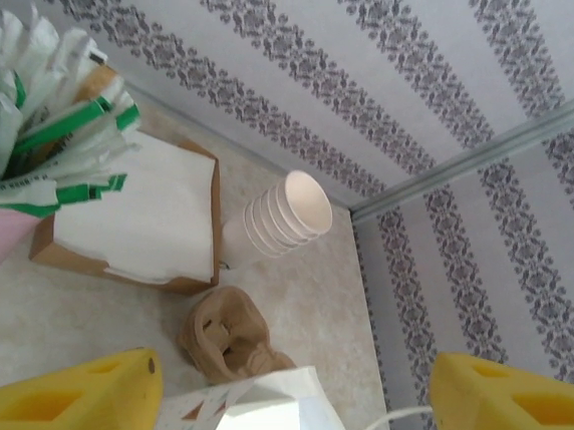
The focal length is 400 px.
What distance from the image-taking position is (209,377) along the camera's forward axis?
1.506ft

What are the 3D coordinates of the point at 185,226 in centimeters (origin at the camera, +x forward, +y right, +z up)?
(52.5, -13.5, -1.5)

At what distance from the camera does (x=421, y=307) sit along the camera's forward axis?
34.45 inches

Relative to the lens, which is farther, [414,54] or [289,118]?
[289,118]

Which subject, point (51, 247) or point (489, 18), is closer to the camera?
point (51, 247)

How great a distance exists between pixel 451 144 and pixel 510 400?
87.8 cm

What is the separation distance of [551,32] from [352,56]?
0.32m

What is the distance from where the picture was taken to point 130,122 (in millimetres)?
299

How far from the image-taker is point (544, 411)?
0.07 metres

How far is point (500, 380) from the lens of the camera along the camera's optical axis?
0.240 feet

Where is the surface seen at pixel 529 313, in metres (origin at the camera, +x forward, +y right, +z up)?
(0.728, 0.459, -0.186)

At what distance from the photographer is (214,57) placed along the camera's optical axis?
2.011 ft

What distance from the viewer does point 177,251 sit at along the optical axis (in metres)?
0.49

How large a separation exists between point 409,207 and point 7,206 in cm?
86.7

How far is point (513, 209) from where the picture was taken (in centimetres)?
80.5

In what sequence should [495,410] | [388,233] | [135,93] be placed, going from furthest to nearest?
[388,233], [135,93], [495,410]

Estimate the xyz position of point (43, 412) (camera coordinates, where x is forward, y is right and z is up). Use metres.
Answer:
(0.072, -0.045, -0.037)

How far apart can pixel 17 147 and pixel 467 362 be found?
1.090ft

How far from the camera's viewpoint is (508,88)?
726 mm

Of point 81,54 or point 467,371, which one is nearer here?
point 467,371

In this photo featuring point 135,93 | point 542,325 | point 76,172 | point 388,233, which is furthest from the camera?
point 388,233

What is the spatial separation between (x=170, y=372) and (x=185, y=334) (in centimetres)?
6.0

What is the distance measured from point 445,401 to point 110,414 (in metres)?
0.07
